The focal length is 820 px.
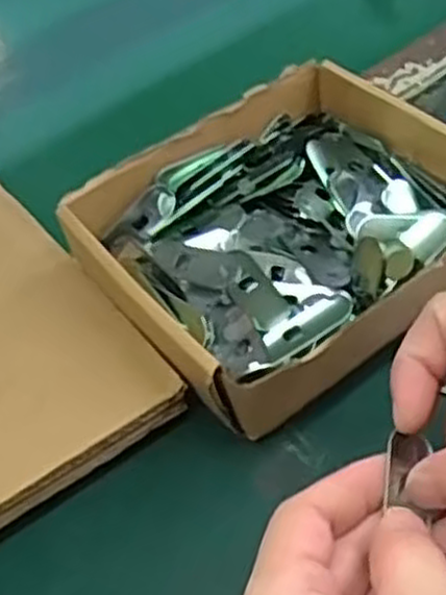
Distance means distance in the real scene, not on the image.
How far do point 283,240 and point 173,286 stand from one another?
55 millimetres

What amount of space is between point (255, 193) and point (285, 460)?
14.2 cm

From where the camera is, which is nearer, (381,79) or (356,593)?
(356,593)

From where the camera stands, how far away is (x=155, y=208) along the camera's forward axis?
0.420 meters

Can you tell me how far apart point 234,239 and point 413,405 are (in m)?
0.159

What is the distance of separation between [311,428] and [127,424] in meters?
0.077

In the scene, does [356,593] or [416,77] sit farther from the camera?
[416,77]

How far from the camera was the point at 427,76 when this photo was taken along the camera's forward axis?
1.662ft

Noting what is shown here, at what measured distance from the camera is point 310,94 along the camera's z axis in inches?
17.38

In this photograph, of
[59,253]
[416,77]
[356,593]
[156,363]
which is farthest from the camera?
[416,77]

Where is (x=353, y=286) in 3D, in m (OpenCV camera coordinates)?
(0.059, -0.005, 0.366)

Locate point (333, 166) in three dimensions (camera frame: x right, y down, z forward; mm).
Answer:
(57, -66, 417)

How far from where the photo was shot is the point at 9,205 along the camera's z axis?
465 mm

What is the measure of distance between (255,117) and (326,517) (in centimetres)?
24.5

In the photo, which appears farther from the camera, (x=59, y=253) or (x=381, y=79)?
(x=381, y=79)

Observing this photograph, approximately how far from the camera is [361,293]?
0.368 metres

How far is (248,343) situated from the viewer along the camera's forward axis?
36.0 cm

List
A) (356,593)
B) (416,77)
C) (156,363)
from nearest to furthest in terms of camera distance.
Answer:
(356,593) → (156,363) → (416,77)

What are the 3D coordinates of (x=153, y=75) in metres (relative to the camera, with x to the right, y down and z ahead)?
(-0.046, -0.152, 0.584)

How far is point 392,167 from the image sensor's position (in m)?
0.401

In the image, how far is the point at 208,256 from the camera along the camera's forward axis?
39.0 centimetres

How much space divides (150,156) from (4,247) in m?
0.095

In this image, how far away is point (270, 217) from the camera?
402mm
